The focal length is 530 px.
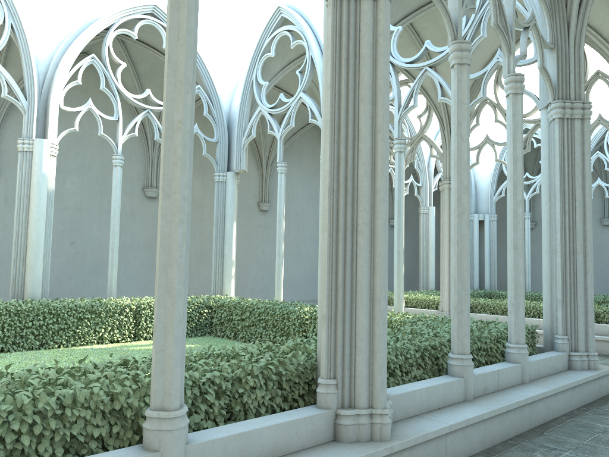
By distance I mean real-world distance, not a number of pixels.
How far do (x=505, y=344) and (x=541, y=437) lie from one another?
1.65 metres

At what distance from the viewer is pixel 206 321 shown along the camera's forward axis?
11875 millimetres

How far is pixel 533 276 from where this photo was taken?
81.9 ft

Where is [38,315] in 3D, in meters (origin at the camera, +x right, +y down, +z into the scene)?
(-4.79, 1.56, 9.52)

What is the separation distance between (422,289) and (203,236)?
8.25 metres

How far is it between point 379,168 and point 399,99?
6.09 meters

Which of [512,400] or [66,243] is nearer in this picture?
[512,400]

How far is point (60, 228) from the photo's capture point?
14.8 metres

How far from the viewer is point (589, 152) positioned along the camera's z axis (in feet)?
24.2

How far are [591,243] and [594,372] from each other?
5.67 ft

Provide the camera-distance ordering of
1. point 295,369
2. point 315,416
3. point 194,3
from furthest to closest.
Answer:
1. point 295,369
2. point 315,416
3. point 194,3

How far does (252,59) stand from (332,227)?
9911mm

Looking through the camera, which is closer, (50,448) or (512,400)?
(50,448)

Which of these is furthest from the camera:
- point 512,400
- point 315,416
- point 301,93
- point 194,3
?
point 301,93

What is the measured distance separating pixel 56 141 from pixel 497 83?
1053cm

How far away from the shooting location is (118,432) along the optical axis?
342cm

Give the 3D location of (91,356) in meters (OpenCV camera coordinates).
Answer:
(-3.59, 2.15, 8.90)

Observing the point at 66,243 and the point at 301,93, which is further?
the point at 66,243

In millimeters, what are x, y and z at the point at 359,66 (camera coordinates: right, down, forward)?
(440, -1293, 4223)

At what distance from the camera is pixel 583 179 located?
738cm

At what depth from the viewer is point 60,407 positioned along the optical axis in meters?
3.12

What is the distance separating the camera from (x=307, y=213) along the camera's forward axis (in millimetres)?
21507

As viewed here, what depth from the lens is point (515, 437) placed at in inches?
207
